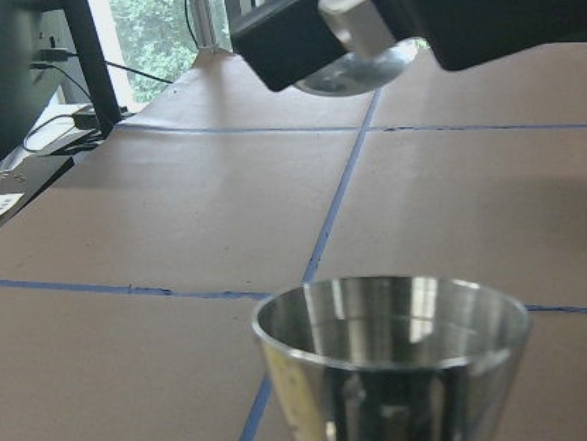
How far away from the viewer does the point at 573,74 sit (metres)?
1.045

How far away from the viewer does the point at 174,159 sit (metres)?
0.937

How far away from the viewer does the point at 316,289 sit (metres)?
0.222

